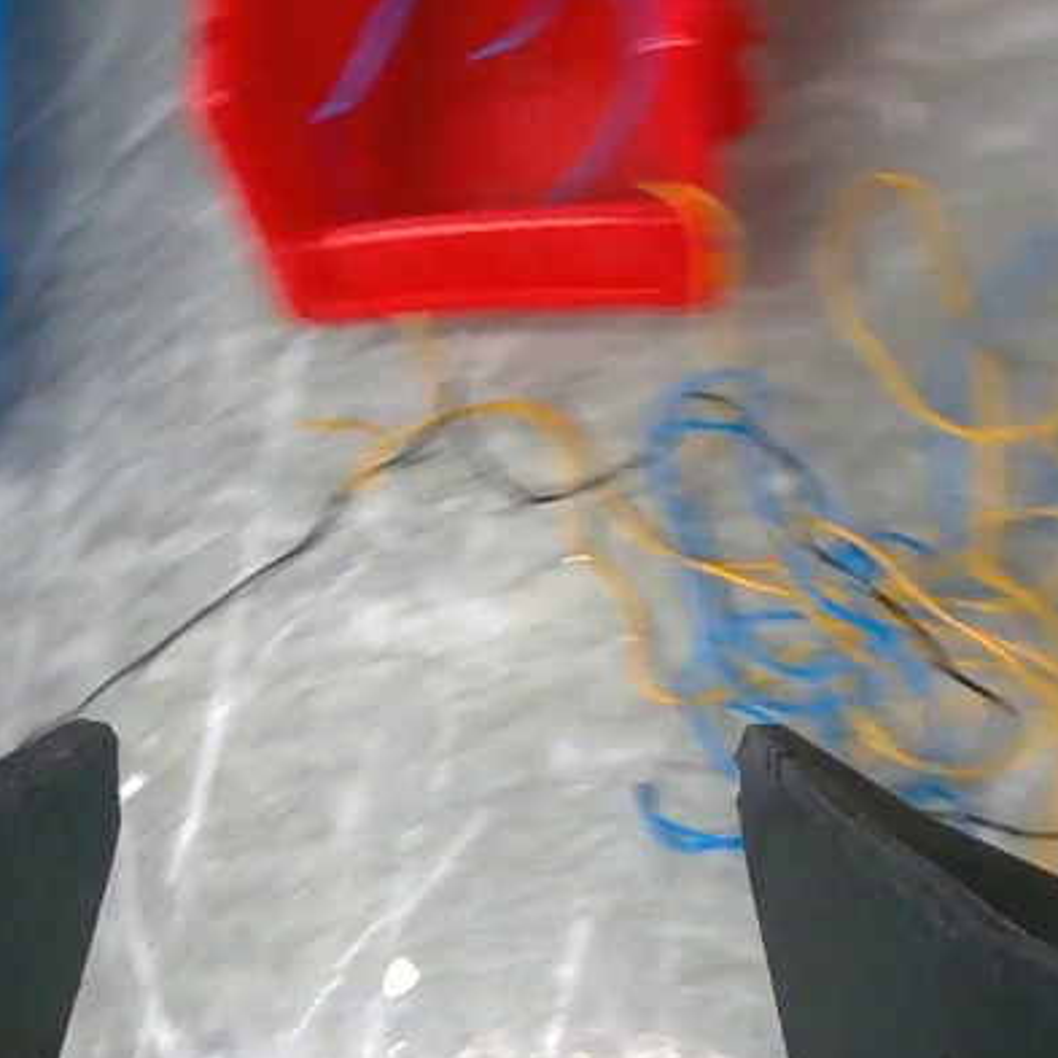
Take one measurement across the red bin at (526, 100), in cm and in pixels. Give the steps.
Physical size ≈ 12.1 cm
Opposite edges: (211, 137), (733, 137)
Size in pixels = 733 − 211 = 522 px
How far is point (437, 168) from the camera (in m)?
0.333
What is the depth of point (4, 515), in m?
0.392
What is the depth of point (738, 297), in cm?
30.1
